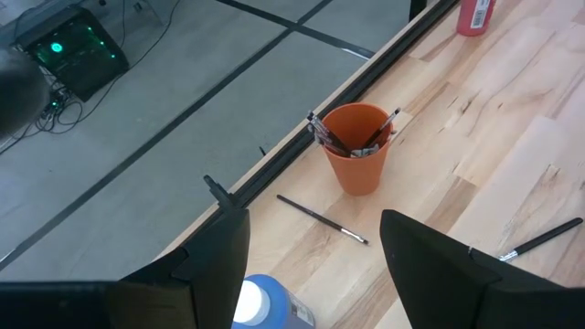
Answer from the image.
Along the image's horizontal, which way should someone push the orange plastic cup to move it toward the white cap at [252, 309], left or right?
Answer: left
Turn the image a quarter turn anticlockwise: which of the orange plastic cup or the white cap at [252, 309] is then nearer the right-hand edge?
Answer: the white cap
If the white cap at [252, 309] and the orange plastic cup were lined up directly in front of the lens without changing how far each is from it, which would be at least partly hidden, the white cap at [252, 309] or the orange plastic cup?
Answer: the orange plastic cup
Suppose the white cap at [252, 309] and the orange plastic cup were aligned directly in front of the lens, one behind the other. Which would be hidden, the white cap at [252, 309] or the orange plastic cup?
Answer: the orange plastic cup
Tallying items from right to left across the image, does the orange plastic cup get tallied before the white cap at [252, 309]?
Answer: yes
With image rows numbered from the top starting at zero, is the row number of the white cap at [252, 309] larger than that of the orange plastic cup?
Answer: yes
